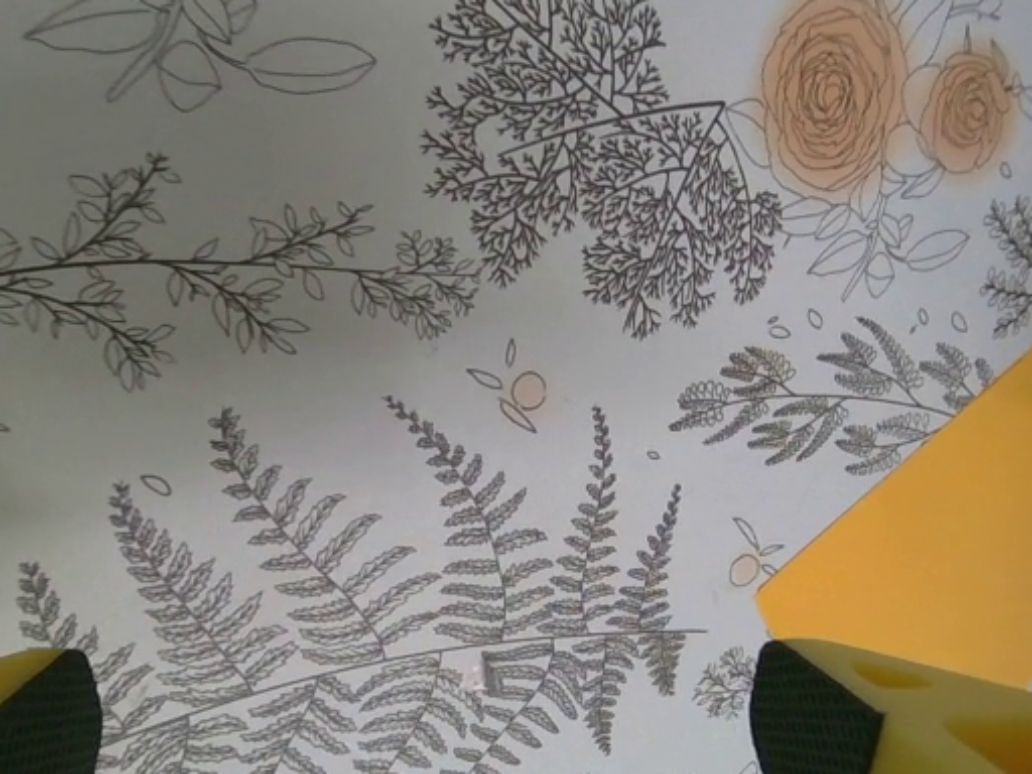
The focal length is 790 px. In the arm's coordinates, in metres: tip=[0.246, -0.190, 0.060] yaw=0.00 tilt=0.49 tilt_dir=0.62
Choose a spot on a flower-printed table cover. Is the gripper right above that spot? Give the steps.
Flower-printed table cover: pixel (412, 299)
Spot straight below the gripper: (312, 546)
Error right in the image ≈ 0.019 m
Error up in the image ≈ 0.042 m
Image right, in the arm's axes = (cos(yaw), sin(yaw)) = (cos(0.00), sin(0.00)) = (1.000, 0.000)
Image up, in the arm's axes = (-sin(yaw), cos(yaw)) = (0.000, 1.000)
Move = error right × image right + error up × image up = 0.019 × (1.000, 0.000) + 0.042 × (0.000, 1.000) = (0.019, 0.042) m
Goal = tip + move = (0.246, -0.190) + (0.019, 0.042) = (0.265, -0.148) m
Distance to move = √(0.019² + 0.042²) = 0.046 m
Lined up (within 0.02 m)? 0.046 ≥ 0.02, so no
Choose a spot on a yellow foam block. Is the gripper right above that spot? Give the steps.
Yellow foam block: pixel (928, 573)
Spot straight below the gripper: (312, 546)
Error right in the image ≈ 0.160 m
Error up in the image ≈ -0.033 m
Image right, in the arm's axes = (cos(yaw), sin(yaw)) = (cos(0.00), sin(0.00)) = (1.000, 0.000)
Image up, in the arm's axes = (-sin(yaw), cos(yaw)) = (0.000, 1.000)
Move = error right × image right + error up × image up = 0.160 × (1.000, 0.000) + (-0.033) × (0.000, 1.000) = (0.160, -0.033) m
Goal = tip + move = (0.246, -0.190) + (0.160, -0.033) = (0.406, -0.223) m
Distance to move = √(0.160² + (-0.033)²) = 0.163 m
Lined up (within 0.02 m)? 0.163 ≥ 0.02, so no
